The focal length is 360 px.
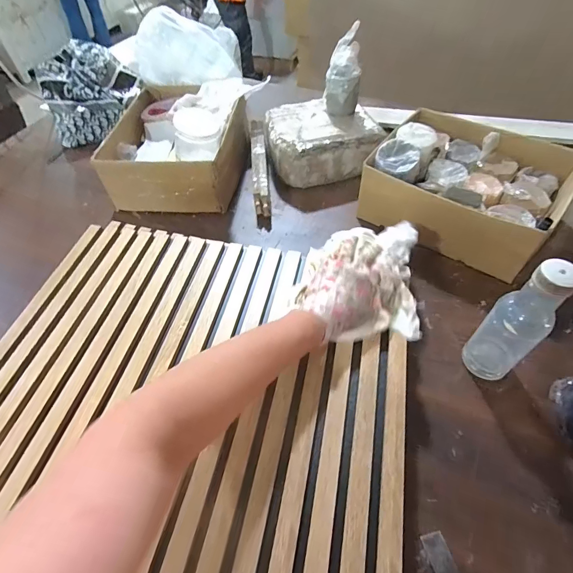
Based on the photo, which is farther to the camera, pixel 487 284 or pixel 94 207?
pixel 94 207

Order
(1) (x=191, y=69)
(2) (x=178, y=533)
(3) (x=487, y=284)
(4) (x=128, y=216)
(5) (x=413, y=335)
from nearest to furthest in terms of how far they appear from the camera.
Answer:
(2) (x=178, y=533), (5) (x=413, y=335), (3) (x=487, y=284), (4) (x=128, y=216), (1) (x=191, y=69)

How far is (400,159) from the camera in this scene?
619 mm

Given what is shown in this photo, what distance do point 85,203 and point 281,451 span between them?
69.5 centimetres

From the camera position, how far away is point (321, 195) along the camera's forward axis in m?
0.776

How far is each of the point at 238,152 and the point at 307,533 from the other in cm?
72.5

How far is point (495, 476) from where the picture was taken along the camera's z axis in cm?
44.0

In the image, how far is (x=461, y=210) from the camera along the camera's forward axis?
586 mm

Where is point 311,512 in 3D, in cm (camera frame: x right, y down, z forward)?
(2.4, 21.7, 34.1)

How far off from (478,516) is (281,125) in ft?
2.471

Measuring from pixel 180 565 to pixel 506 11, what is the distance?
1651mm

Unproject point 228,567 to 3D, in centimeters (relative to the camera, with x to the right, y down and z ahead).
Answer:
(-5.2, 25.1, 31.8)

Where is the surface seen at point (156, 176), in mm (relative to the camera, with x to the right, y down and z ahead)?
(-255, -216, 696)

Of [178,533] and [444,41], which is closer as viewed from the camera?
[178,533]

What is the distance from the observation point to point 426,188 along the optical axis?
62.2 centimetres

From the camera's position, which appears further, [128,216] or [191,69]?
[191,69]

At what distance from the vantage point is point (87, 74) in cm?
86.5

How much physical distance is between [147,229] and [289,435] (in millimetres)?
421

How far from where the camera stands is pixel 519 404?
1.618 feet

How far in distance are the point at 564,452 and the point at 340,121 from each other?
2.255 ft

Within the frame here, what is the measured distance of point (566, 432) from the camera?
449mm

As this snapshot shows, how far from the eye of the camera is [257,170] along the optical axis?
748 millimetres

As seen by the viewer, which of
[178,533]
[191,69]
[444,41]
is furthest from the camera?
[444,41]
